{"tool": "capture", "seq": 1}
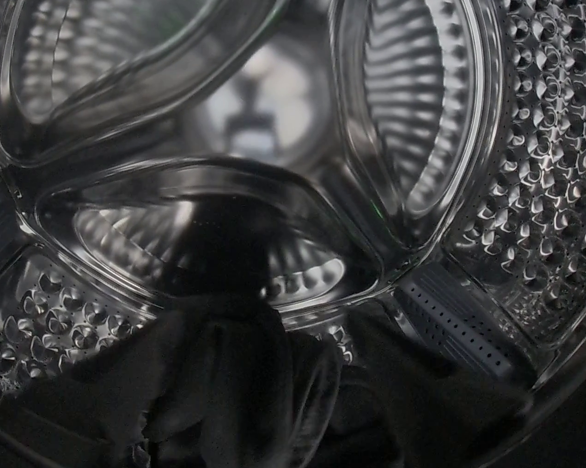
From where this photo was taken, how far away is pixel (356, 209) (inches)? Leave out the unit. 8.8
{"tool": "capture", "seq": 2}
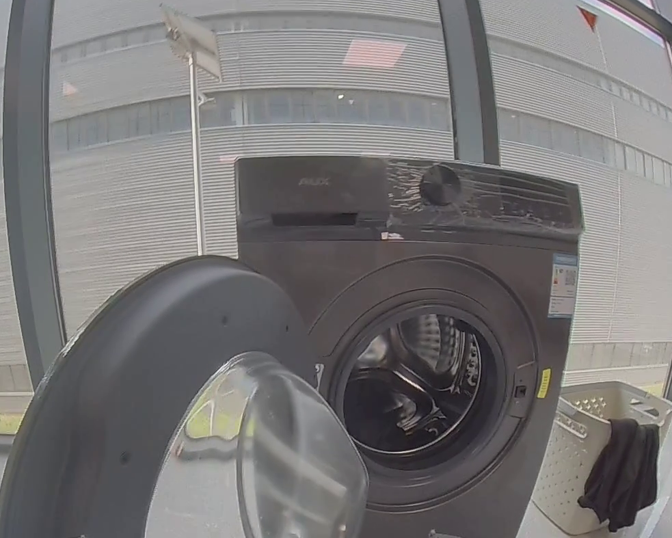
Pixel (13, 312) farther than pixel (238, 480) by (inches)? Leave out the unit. 27.8
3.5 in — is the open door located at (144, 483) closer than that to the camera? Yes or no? No.
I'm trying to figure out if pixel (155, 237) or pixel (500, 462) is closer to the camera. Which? pixel (500, 462)
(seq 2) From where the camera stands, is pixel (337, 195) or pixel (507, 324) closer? pixel (337, 195)
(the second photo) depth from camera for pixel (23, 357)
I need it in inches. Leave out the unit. 37.2
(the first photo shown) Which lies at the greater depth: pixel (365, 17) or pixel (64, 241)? pixel (64, 241)
